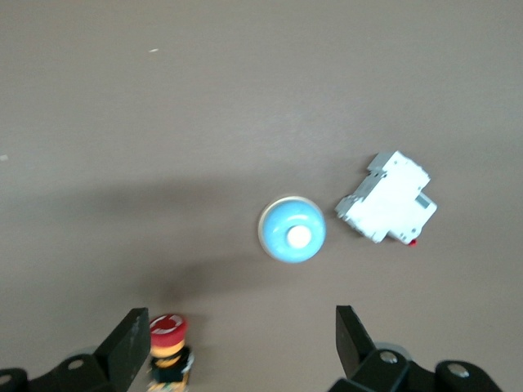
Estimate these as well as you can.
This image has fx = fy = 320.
### If the picture were rotated 90 degrees clockwise, would the red-capped push button @ <167, 342> appear above or below the bell?
[A] below
[B] above
B

### If the breaker rolls and bumps the bell, does the bell get pushed left or right as the camera sees it?
[A] left
[B] right
A

### If the breaker and the red-capped push button @ <167, 342> were swept rightward together in the camera's view, which of the red-capped push button @ <167, 342> or the breaker would be at the back, liable to be bumped from behind?
[A] the red-capped push button
[B] the breaker
A

### Turn the image a quarter turn counterclockwise. Which of the red-capped push button @ <167, 342> or the bell would then be further right?
[A] the red-capped push button
[B] the bell
A

